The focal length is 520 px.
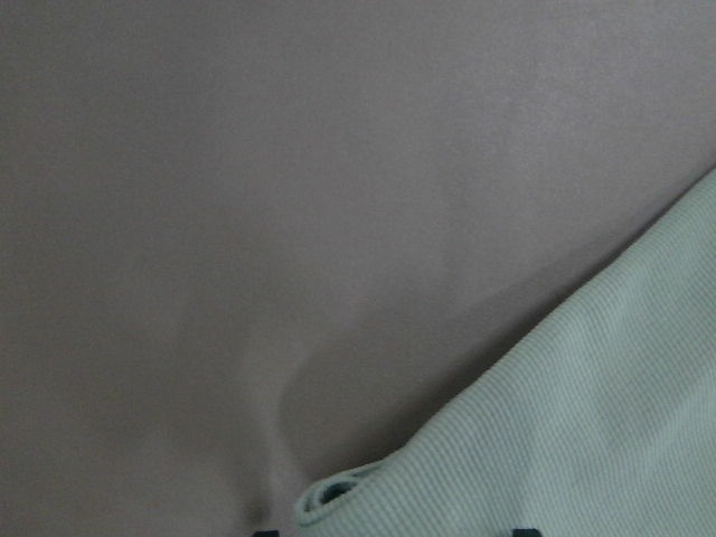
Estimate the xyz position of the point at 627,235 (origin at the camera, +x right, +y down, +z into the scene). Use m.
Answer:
(0.098, -0.013, 0.190)

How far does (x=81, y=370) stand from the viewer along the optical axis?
0.518 feet

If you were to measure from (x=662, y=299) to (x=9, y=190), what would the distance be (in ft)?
0.711

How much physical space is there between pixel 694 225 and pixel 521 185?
2.68 inches

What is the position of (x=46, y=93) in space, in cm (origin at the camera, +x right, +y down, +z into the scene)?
(-9.2, -5.3, 15.3)

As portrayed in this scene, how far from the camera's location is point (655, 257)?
0.187 metres

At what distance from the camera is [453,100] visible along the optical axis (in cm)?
17.8

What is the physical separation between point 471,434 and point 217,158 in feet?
0.382

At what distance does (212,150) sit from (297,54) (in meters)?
0.042

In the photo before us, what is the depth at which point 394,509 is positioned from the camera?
0.493 feet

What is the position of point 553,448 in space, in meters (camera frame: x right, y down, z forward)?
(0.065, 0.059, 0.172)

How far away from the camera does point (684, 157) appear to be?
0.193m

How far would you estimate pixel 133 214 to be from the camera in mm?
158

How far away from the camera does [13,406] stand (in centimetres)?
15.2

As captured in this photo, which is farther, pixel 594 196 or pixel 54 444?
pixel 594 196

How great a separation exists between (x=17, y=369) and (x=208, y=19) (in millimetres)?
121

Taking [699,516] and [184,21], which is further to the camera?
[699,516]

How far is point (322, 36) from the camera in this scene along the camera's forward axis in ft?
0.557

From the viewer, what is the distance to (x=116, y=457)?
160mm

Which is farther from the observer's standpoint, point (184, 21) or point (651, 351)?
point (651, 351)

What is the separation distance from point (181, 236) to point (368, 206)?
0.059m
